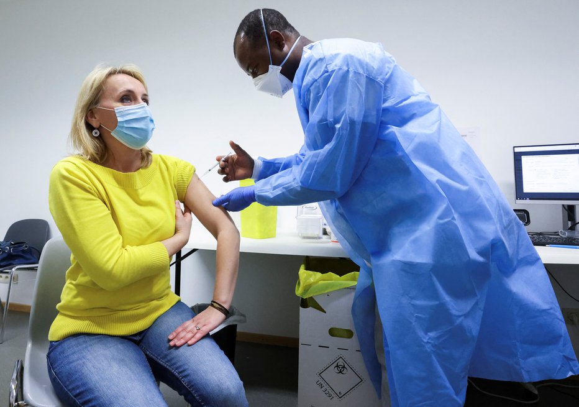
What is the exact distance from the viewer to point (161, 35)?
8.46 feet

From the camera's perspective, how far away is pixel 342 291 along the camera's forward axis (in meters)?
1.38

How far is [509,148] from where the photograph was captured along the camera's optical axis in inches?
79.7

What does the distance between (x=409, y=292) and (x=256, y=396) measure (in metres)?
1.21

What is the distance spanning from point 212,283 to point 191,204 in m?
1.38

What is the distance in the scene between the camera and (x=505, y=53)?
202 cm

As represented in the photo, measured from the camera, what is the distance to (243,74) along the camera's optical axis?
7.89 ft

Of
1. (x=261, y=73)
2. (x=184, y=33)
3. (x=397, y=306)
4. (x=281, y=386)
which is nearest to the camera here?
(x=397, y=306)

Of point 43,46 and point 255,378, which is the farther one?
point 43,46

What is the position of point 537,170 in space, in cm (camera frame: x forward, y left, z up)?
(183, -133, 18)

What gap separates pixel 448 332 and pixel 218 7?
2.51m

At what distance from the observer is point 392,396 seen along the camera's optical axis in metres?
0.95

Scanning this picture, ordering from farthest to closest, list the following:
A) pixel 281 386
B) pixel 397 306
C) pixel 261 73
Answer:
pixel 281 386, pixel 261 73, pixel 397 306

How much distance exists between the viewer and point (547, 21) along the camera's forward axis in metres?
1.98

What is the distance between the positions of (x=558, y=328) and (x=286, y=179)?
0.84m

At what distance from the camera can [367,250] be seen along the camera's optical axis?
0.99 m

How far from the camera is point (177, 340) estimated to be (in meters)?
0.94

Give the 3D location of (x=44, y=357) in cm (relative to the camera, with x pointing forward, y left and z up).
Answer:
(105, 75, -47)

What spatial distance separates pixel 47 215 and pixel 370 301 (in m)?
2.90

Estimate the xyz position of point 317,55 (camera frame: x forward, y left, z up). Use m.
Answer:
(0.91, -0.07, 0.39)

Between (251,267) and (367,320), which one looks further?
(251,267)

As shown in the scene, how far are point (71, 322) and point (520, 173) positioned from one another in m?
2.13

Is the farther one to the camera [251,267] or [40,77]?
[40,77]
